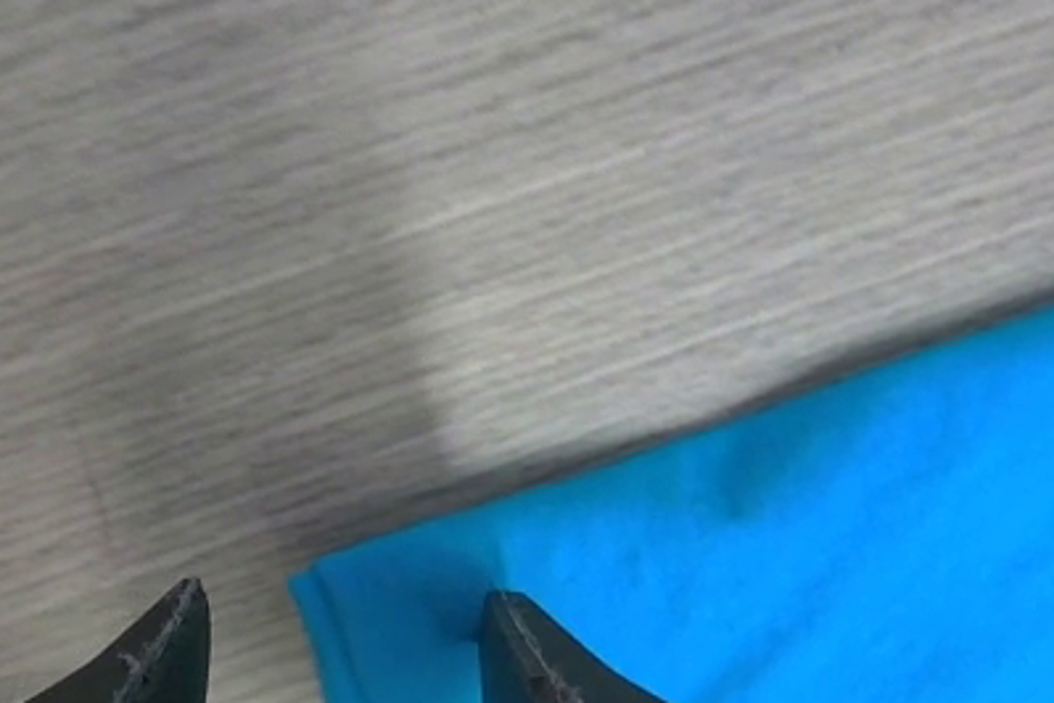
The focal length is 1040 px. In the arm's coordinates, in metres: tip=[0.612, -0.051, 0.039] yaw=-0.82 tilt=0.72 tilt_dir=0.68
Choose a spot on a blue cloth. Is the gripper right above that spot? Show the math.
Blue cloth: at (944, 553)
Where the gripper would land: (347, 584)
Gap right in the picture: about 0.098 m
Gap up in the picture: about 0.003 m
Picture right, in the arm's axes = (cos(yaw), sin(yaw)) = (cos(-0.82), sin(-0.82)) = (0.682, -0.731)
Picture up, in the arm's axes = (-sin(yaw), cos(yaw)) = (0.731, 0.682)
Move = gap right * picture right + gap up * picture up = 0.098 * (0.682, -0.731) + 0.003 * (0.731, 0.682) = (0.069, -0.070) m
Goal = tip + move = (0.612, -0.051) + (0.069, -0.070) = (0.681, -0.121) m
Length of the move = sqrt(0.069^2 + (-0.070)^2) = 0.098 m
Lined up (within 0.02 m)? 0.098 >= 0.02, so no
